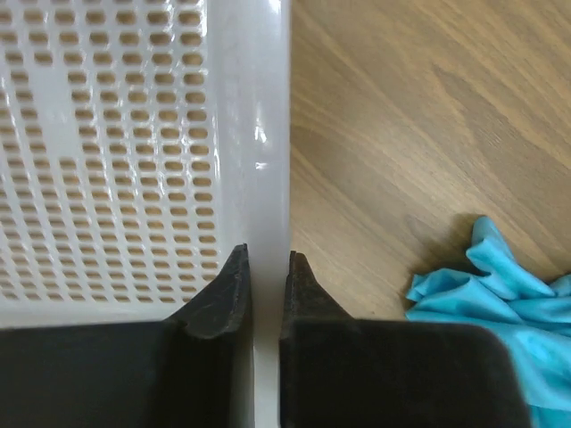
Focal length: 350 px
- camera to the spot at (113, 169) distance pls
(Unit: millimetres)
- 206mm
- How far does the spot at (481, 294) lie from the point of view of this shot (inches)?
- 8.1in
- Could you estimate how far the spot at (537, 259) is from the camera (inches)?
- 9.1in
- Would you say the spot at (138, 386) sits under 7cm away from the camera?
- yes
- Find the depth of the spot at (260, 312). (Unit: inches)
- 4.8in
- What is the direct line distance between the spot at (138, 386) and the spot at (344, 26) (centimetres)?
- 19.3cm
